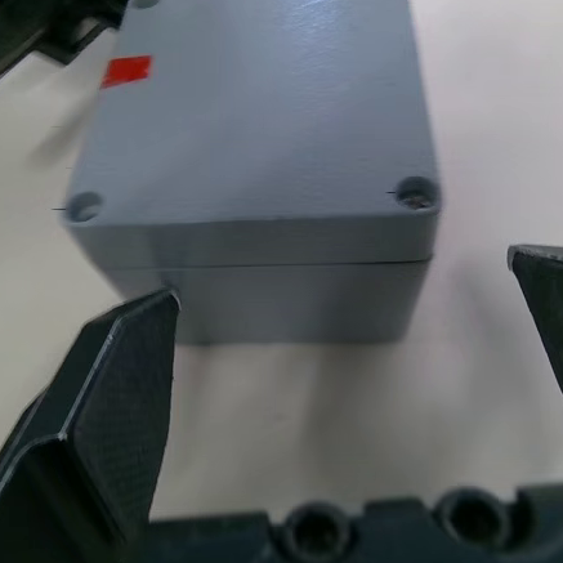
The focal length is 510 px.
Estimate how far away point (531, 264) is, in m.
0.097
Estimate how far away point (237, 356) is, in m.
0.129
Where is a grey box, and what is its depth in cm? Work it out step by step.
Pixel: (257, 178)
Endpoints: (78, 160), (433, 157)
Span in the image = sqrt((433 - 78)**2 + (160 - 157)**2) = 355 px
Real span ~ 6.7 cm
Depth = focal length * real span / span in the image = 510 * 6.7 / 355 = 9.6 cm
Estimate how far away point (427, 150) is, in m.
0.092
